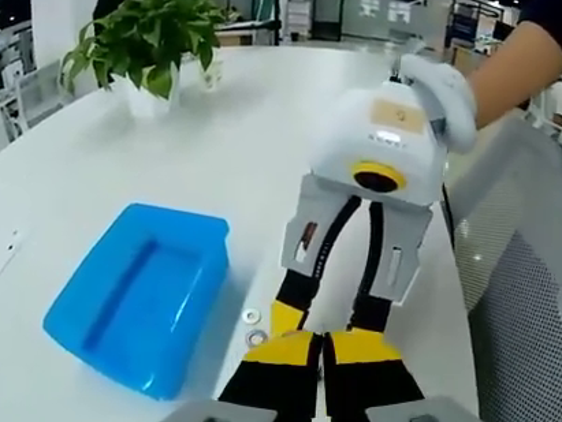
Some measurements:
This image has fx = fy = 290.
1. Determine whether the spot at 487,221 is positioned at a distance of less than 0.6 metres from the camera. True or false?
True
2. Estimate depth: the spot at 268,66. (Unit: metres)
Depth: 1.049 metres.
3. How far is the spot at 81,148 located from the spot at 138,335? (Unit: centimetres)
My estimate is 50.5 centimetres.
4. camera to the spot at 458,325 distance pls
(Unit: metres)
Roughly 0.216 metres.
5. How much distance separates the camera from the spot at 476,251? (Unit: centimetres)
The spot at 476,251 sits about 28.5 centimetres away.
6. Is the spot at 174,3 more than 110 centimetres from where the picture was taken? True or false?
False
